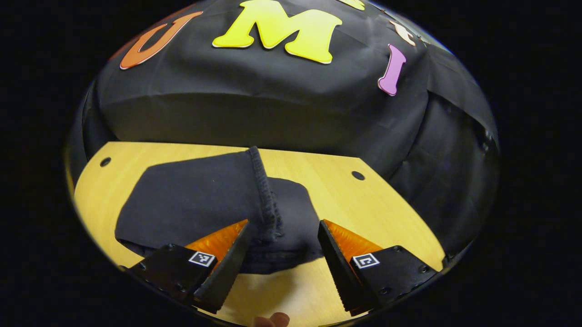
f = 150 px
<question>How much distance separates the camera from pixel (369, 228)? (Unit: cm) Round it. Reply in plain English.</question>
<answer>The camera is separated from pixel (369, 228) by 30 centimeters.</answer>
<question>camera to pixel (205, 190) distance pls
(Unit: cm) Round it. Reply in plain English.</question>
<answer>From the lens, pixel (205, 190) is about 24 centimeters away.</answer>
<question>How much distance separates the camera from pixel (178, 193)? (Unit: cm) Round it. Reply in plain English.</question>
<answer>Pixel (178, 193) is at a depth of 21 centimeters.</answer>
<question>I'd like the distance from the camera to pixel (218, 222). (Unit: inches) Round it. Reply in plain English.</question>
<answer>The camera sees pixel (218, 222) at a depth of 8 inches.</answer>
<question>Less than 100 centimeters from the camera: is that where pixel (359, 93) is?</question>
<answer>Yep.</answer>
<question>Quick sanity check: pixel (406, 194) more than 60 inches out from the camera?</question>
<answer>Nope.</answer>
